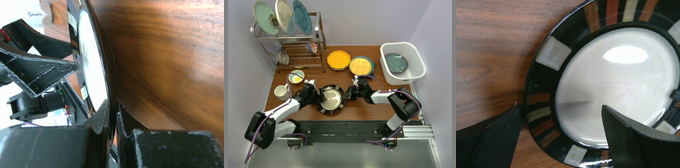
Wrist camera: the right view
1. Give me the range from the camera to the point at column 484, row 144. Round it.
0.08m.
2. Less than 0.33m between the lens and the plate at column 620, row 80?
Yes.
